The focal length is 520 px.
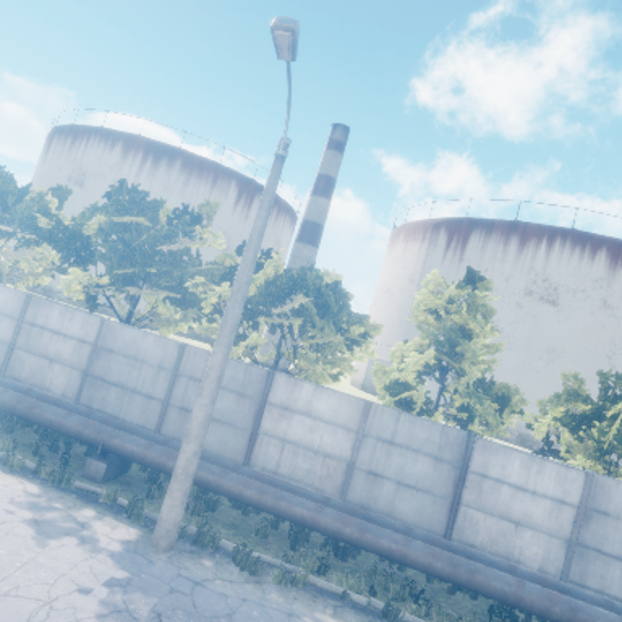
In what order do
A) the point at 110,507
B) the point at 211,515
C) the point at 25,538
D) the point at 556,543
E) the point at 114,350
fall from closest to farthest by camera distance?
the point at 25,538
the point at 110,507
the point at 211,515
the point at 556,543
the point at 114,350

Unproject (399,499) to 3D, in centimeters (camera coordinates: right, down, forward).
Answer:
(235, 516, 1498)

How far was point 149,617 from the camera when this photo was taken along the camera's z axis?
27.0ft

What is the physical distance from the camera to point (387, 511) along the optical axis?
15.0 metres

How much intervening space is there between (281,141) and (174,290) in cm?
814

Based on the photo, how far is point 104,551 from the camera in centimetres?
970

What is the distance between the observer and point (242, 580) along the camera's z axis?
10.5 meters

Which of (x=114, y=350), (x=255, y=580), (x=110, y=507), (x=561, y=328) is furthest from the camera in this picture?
(x=561, y=328)

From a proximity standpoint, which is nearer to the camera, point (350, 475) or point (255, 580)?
point (255, 580)

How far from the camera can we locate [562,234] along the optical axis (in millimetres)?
75486

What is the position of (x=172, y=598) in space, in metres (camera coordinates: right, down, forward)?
(-2.40, 4.87, 8.99)

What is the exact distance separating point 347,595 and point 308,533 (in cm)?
252

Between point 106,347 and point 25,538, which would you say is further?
point 106,347

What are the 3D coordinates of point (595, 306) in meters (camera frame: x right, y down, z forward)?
(37.96, -0.82, 73.95)

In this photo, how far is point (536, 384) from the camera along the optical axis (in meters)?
73.7

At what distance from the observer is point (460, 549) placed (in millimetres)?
12844

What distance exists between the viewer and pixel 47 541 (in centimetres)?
934

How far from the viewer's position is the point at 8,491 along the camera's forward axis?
10724 mm

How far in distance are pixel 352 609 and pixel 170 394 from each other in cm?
786

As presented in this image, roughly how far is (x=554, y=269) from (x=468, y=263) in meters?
11.4

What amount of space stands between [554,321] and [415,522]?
66750 millimetres

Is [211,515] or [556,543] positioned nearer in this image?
[211,515]

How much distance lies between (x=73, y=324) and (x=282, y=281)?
7.28m
